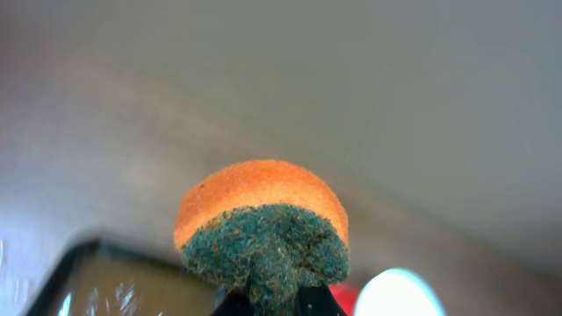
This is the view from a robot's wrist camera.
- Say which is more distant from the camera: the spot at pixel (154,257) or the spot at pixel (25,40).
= spot at pixel (25,40)
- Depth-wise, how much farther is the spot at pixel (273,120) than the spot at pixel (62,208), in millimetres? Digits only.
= 213
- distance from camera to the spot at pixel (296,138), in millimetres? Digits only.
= 555
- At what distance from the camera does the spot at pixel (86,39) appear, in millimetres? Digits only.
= 454
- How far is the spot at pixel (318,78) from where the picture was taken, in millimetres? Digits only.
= 446
